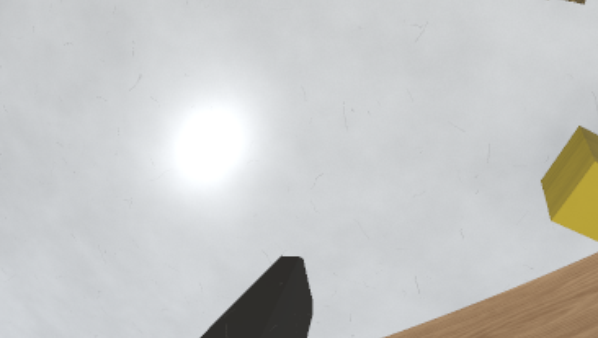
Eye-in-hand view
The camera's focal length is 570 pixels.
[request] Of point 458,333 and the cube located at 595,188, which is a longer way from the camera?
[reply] Point 458,333 is farther.
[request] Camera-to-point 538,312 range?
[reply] It's about 138.6cm away.
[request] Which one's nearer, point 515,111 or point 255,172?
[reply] Closer: point 515,111
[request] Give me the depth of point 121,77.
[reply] I'd say 30.6cm.
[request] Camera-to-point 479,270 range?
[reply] 31.5cm from the camera.
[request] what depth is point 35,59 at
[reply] 31.5cm from the camera.
